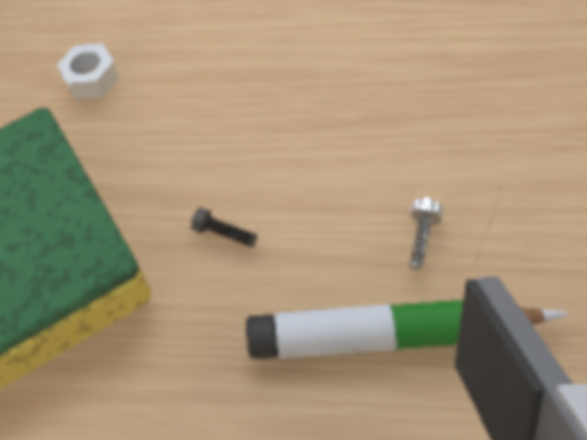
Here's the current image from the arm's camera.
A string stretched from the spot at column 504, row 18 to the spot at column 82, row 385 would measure 20.0 cm.
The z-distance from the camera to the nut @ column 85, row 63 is 26.4 cm.
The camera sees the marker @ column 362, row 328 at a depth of 19.8 cm.
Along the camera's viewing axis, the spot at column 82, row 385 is 20.4 cm out.
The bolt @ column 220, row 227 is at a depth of 22.2 cm.
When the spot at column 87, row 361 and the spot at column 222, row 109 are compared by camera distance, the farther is the spot at column 222, row 109.
